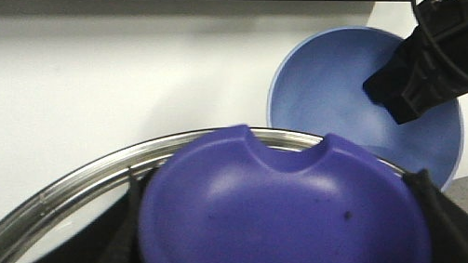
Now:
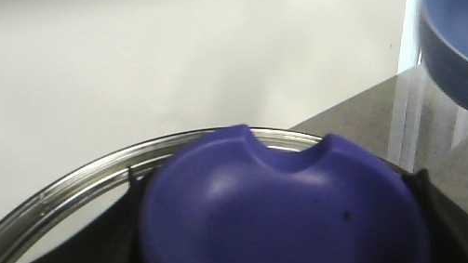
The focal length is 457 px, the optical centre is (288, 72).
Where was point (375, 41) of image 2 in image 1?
out of view
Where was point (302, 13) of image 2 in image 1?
hidden
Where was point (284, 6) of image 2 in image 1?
hidden
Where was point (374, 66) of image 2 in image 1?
out of view
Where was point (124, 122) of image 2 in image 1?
hidden
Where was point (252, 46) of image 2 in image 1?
hidden
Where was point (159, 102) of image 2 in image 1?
hidden
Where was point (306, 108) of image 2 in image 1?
hidden
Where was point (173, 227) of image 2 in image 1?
on the gripper
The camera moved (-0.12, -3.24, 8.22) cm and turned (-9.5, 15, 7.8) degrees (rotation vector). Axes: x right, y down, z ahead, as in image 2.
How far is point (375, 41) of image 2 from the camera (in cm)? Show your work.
Match in image 1: out of view, so can't triangulate
Depth by eye ~ 76.7 cm
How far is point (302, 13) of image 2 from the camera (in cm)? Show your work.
Match in image 1: hidden, so can't triangulate
Depth by eye ~ 61.3 cm
